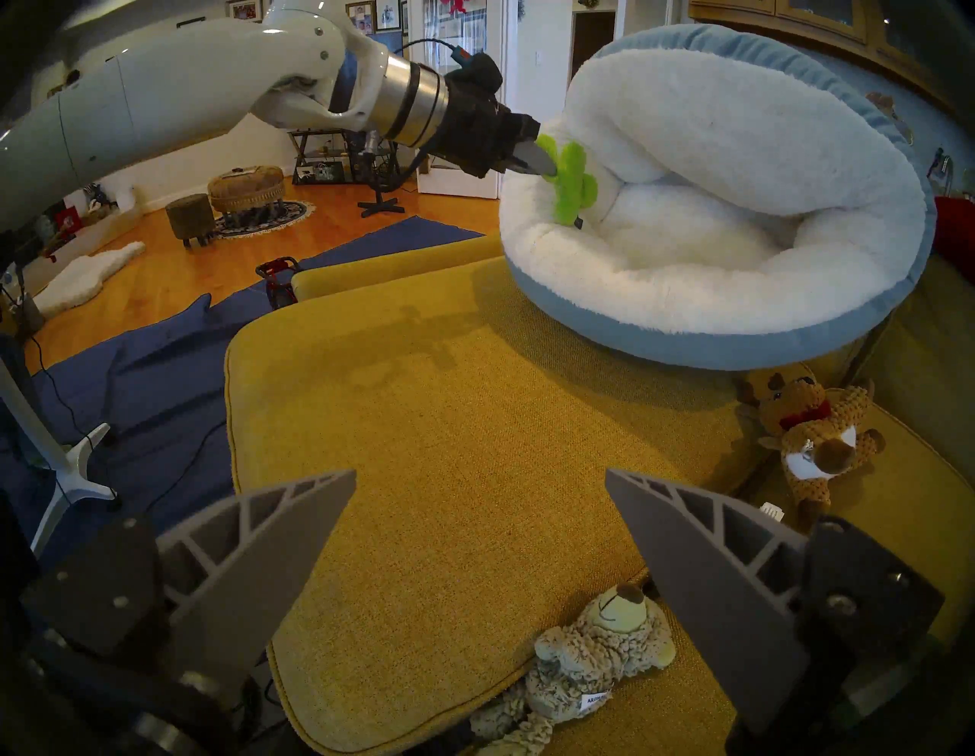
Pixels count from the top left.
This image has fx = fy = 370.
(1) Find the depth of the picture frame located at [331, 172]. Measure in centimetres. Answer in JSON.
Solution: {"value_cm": 390.9}
